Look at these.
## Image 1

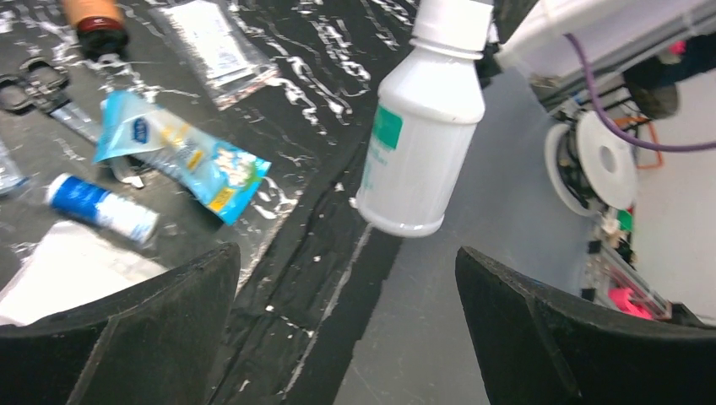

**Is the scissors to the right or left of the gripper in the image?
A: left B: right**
A

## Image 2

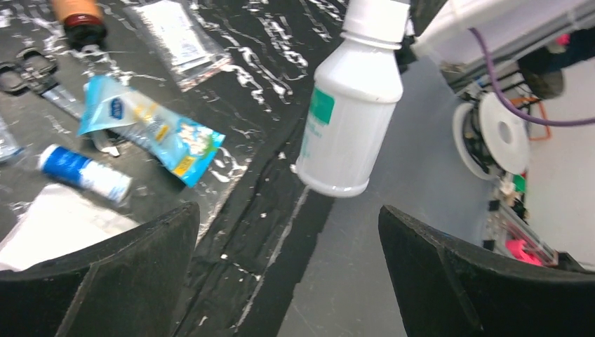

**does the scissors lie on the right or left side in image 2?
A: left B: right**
A

